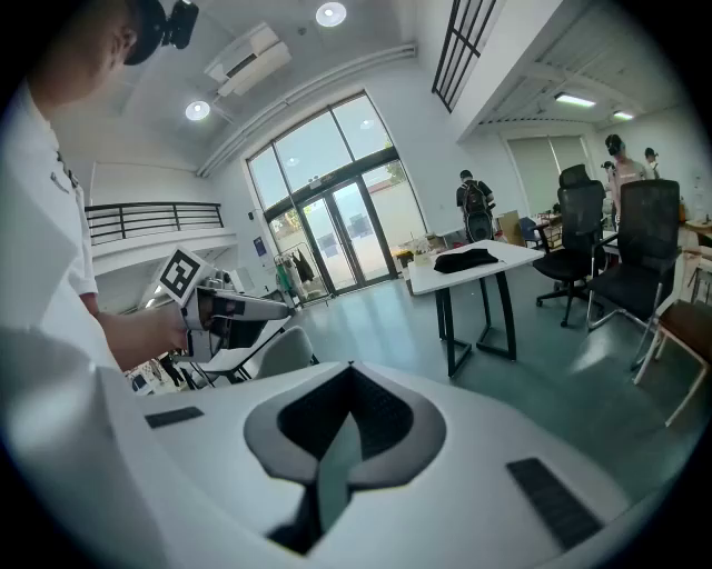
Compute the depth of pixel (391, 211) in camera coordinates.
11.4 feet.
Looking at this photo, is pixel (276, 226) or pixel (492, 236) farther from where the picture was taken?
Pixel (276, 226).
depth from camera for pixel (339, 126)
10.1 feet.
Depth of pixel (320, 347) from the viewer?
7.0 feet.
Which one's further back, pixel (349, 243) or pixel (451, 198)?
Pixel (349, 243).
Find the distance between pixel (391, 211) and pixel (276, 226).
9.5 feet.
